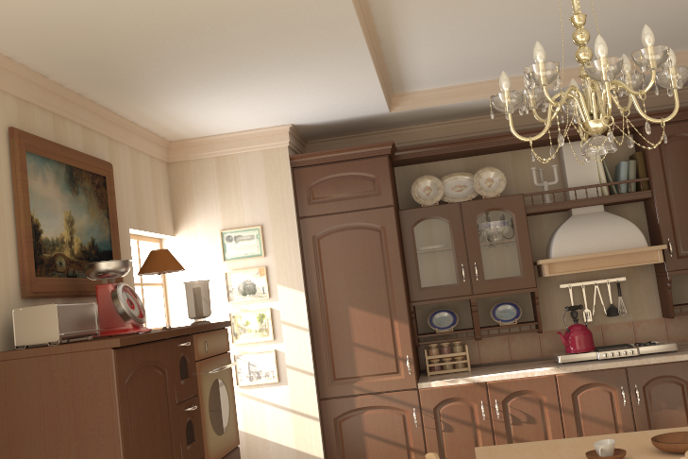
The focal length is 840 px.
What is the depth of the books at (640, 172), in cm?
542.4
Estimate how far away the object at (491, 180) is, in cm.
548.2
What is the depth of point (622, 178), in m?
5.398
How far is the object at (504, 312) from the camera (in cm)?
544.3
